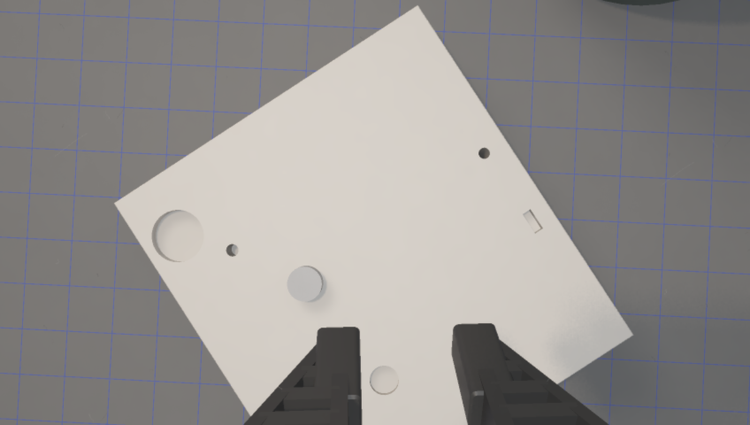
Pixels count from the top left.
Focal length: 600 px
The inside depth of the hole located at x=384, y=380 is 3 mm.
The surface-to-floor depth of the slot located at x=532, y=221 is 5 mm.
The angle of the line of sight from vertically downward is 1 degree.
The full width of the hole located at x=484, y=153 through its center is 6 mm.
